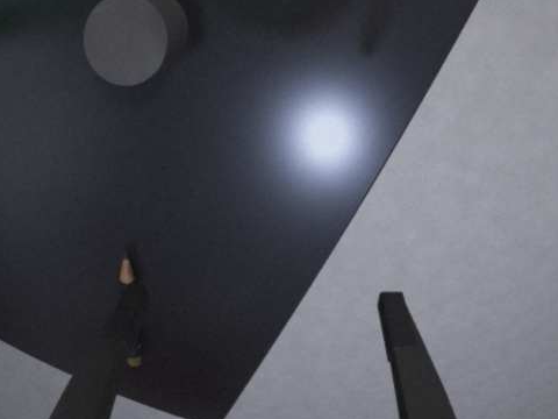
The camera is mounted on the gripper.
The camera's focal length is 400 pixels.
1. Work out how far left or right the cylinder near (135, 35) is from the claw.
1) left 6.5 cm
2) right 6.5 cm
1) left 6.5 cm
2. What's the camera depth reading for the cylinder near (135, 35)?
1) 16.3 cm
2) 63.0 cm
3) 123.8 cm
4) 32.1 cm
1) 16.3 cm
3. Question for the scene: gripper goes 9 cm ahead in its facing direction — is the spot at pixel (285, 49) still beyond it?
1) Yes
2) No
1) Yes
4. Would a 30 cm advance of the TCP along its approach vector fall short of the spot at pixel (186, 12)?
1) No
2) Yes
1) No
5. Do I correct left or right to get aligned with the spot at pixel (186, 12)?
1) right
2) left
2) left
